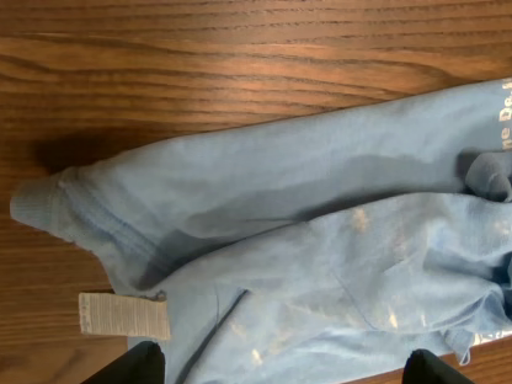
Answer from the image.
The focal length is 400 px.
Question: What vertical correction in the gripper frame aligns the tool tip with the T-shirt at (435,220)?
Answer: Down: 1.0 inches

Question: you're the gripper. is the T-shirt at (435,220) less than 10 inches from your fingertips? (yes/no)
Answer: Yes

